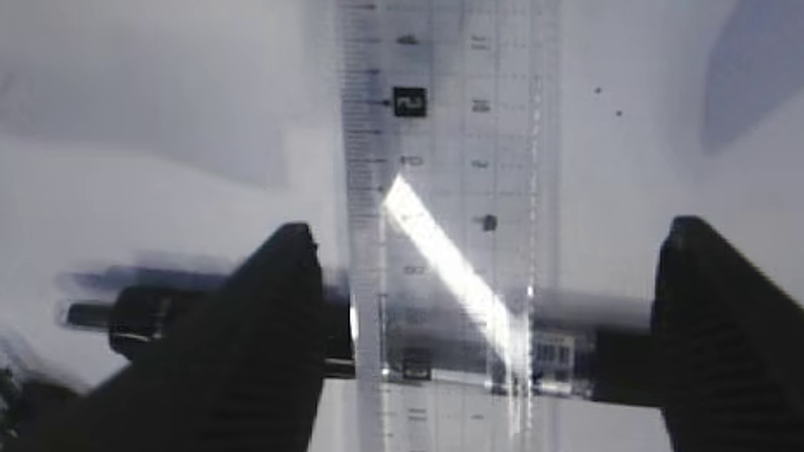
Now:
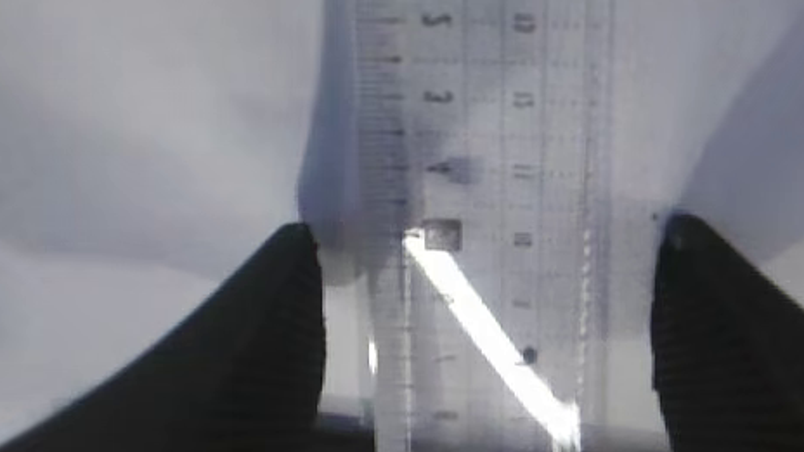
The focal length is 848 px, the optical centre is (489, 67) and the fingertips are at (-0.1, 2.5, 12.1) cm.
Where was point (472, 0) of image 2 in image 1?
out of view
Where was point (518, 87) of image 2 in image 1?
out of view
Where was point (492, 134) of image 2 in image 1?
[454, 8]
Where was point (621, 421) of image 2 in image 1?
[572, 284]
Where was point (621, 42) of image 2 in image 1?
out of view
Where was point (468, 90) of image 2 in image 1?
out of view
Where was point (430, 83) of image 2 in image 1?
out of view
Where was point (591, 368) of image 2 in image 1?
[544, 231]
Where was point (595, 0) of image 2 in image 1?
out of view
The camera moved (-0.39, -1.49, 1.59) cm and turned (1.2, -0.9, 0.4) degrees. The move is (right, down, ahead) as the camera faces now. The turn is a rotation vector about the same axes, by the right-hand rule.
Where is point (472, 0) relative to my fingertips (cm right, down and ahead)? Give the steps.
In image 1: out of view, so can't triangulate
Depth ≈ 10.3 cm
Right of the camera = (x - centre x) · depth / focal length = (472 - 489) · 10.3 / 848 = -0.2 cm
Down from the camera = (y - centre y) · depth / focal length = (0 - 67) · 10.3 / 848 = -0.8 cm
Offset = (right, down, depth) - fingertips = (-0.2, -0.8, 10.3) - (-0.1, 2.5, 12.1) = (-0.1, -3.3, -1.8) cm
Between the fingers? no
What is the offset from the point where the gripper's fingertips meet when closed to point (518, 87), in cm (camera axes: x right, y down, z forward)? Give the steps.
In image 1: out of view, so can't triangulate
Depth ≈ 10.8 cm
Right of the camera = (x - centre x) · depth / focal length = (518 - 489) · 10.8 / 848 = 0.4 cm
Down from the camera = (y - centre y) · depth / focal length = (87 - 67) · 10.8 / 848 = 0.3 cm
Offset = (right, down, depth) - fingertips = (0.4, 0.3, 10.8) - (-0.1, 2.5, 12.1) = (0.5, -2.2, -1.3) cm
Between the fingers? no
